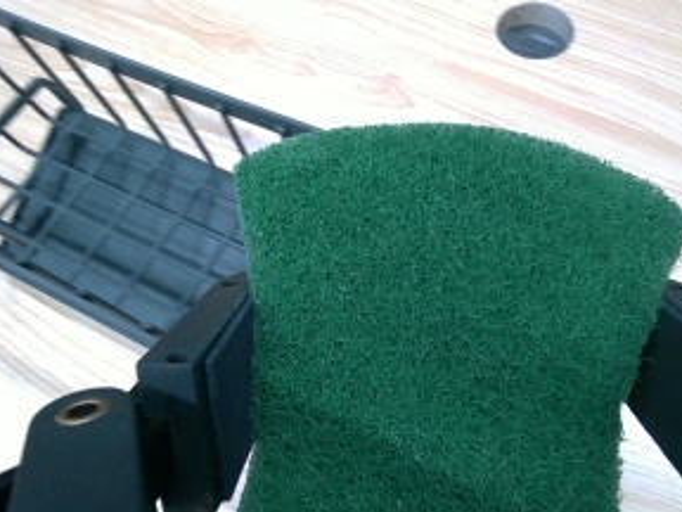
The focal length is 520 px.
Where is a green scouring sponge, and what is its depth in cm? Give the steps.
Location: (462, 254)
Edge pixels: (256, 341), (637, 357)
Span in pixels = sqrt((637 - 256)^2 + (357 - 341)^2) = 381 px
Physical span: about 5.8 cm
Distance = focal length * physical span / span in pixels = 520 * 5.8 / 381 = 7.9 cm
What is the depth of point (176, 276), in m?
0.257
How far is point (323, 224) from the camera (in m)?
0.074
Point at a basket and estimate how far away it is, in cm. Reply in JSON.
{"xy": [74, 150], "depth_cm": 26.8}
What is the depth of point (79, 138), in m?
0.267
